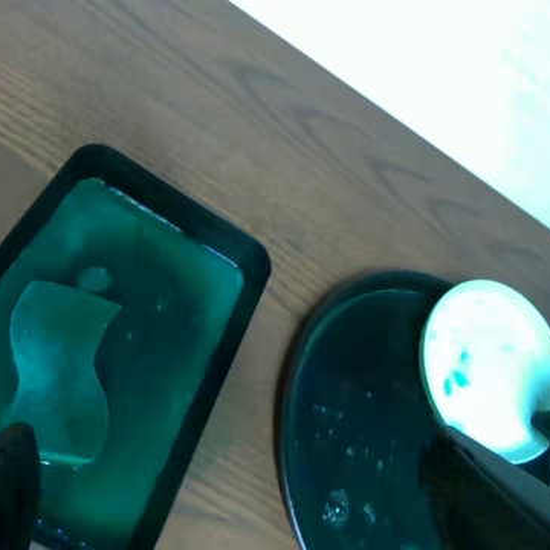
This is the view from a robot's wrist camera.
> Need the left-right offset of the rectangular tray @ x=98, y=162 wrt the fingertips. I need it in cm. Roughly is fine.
That's 11 centimeters left.
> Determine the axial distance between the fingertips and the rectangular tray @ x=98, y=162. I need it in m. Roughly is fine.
Approximately 0.34 meters.
